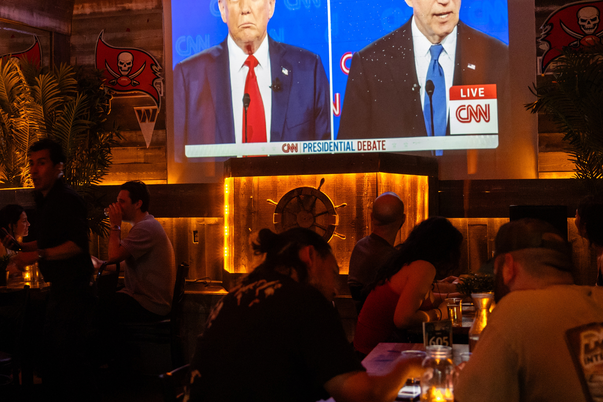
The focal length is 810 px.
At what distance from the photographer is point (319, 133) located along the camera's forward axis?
8560mm

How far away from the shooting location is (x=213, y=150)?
29.0 feet

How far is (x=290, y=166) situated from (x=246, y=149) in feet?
5.03

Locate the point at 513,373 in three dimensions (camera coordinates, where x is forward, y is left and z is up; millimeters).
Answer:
(2148, -534, -436)

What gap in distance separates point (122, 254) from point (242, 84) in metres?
3.26

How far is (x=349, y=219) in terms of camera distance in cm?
737

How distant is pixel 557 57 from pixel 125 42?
4.62 meters

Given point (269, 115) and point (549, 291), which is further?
point (269, 115)

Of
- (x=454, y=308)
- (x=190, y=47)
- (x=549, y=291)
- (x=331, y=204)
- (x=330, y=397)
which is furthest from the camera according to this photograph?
(x=190, y=47)

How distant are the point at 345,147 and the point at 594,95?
2.52 m

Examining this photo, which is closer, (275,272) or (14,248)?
(275,272)

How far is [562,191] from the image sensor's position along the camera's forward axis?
786 centimetres

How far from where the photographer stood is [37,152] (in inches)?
186

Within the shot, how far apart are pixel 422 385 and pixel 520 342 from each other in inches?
24.3

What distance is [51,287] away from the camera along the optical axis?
4727 mm

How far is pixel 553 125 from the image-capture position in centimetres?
795

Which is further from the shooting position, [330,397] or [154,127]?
[154,127]

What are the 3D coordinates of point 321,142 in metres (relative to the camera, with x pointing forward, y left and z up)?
(8.55, -0.21, 0.62)

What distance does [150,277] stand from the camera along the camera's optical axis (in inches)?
237

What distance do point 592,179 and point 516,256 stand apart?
5234 mm

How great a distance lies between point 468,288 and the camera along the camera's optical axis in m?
4.88

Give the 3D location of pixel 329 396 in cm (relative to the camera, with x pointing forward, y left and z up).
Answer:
(266, -9, -63)

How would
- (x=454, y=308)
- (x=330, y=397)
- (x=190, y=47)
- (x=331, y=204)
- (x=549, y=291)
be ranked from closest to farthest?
(x=549, y=291), (x=330, y=397), (x=454, y=308), (x=331, y=204), (x=190, y=47)
